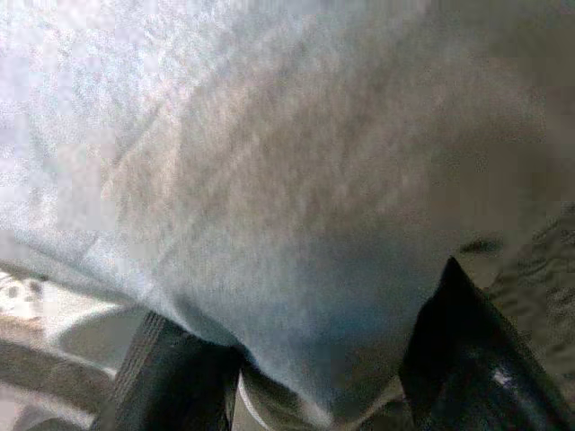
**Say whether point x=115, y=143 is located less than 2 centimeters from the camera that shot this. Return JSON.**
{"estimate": false}

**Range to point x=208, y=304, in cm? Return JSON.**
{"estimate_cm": 5.7}

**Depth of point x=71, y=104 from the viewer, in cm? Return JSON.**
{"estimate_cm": 6.1}

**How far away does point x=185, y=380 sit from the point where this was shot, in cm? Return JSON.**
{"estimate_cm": 5.7}

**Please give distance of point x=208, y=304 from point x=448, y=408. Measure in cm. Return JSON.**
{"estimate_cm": 4.3}

